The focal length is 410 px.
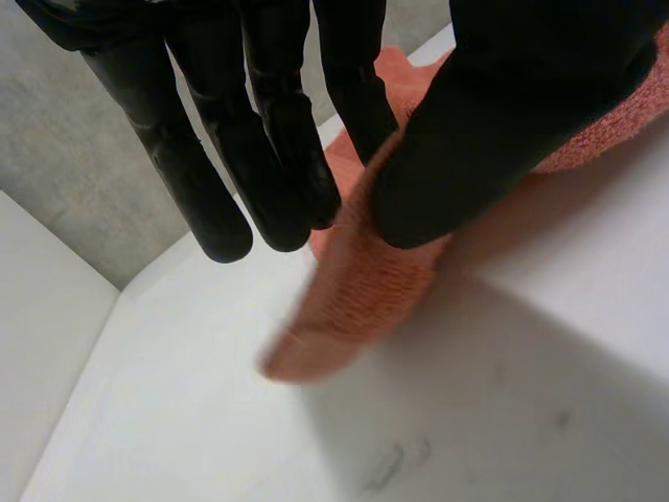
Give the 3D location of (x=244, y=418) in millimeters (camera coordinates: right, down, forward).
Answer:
(-47, 85, 211)

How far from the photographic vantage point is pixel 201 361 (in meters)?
0.28

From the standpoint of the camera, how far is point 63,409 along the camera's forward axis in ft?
1.33

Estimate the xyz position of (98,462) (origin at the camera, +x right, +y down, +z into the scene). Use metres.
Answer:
(-0.160, 0.141, 0.274)

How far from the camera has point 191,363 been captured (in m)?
0.29

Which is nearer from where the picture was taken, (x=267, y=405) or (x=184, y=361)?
(x=267, y=405)

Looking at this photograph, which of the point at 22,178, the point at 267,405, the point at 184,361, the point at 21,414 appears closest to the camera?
the point at 267,405

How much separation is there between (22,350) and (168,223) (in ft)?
0.89

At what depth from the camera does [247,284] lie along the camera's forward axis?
33.0 centimetres

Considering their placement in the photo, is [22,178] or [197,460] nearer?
[197,460]

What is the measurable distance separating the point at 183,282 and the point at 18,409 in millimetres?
183

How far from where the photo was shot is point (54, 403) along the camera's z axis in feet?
1.33

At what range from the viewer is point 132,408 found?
11.85 inches

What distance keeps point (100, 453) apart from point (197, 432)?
0.11 metres

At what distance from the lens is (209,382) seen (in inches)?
10.14

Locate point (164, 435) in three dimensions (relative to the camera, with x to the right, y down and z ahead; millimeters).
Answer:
(-103, 110, 246)

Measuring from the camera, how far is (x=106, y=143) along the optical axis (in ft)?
1.90

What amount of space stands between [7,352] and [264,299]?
11.84 inches

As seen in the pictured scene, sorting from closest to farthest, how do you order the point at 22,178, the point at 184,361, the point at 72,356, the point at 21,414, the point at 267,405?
1. the point at 267,405
2. the point at 184,361
3. the point at 21,414
4. the point at 72,356
5. the point at 22,178

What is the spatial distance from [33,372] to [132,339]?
102 millimetres

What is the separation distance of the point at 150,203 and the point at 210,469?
508 mm

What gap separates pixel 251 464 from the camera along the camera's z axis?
184 millimetres

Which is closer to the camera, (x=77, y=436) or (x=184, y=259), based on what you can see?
(x=77, y=436)
